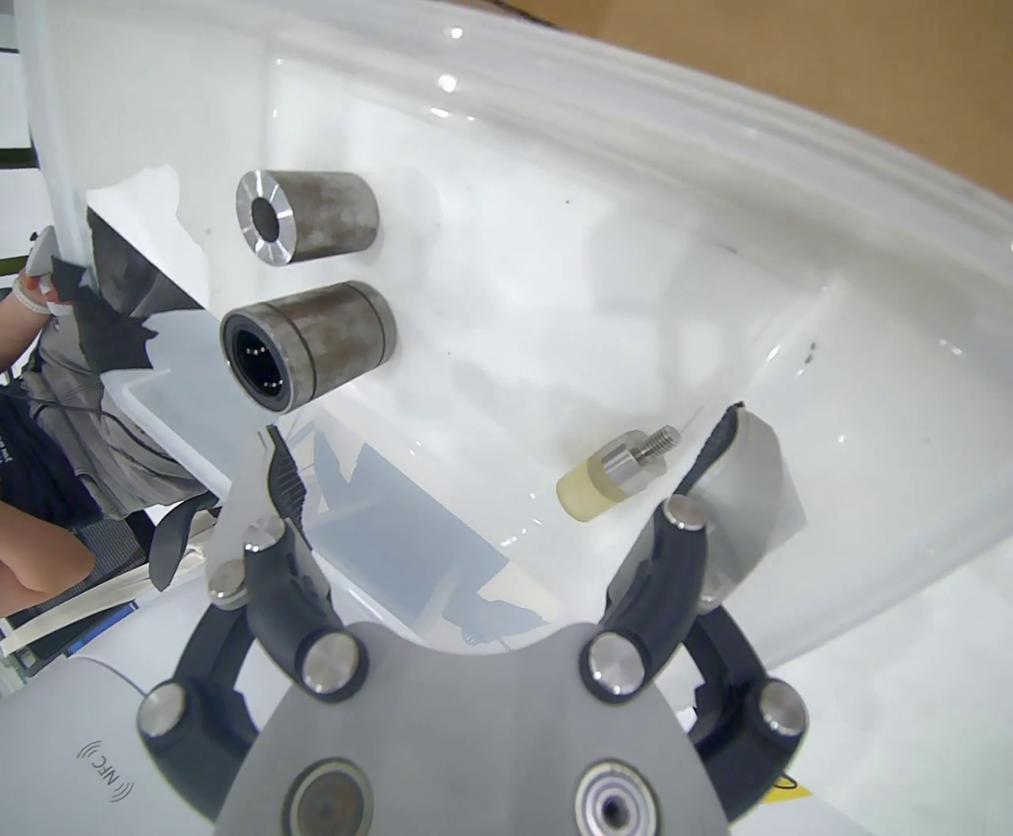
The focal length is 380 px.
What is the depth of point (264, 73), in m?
0.181
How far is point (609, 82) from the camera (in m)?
0.120
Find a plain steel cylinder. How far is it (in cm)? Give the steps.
Pixel: (294, 216)
Endpoints: (237, 217), (378, 217)
Size in the image = 378 − 237 = 141 px
Physical size ≈ 6.2 cm
Depth = focal length × physical size / size in the image = 380 × 6.2 / 141 = 16.7 cm
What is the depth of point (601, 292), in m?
0.154
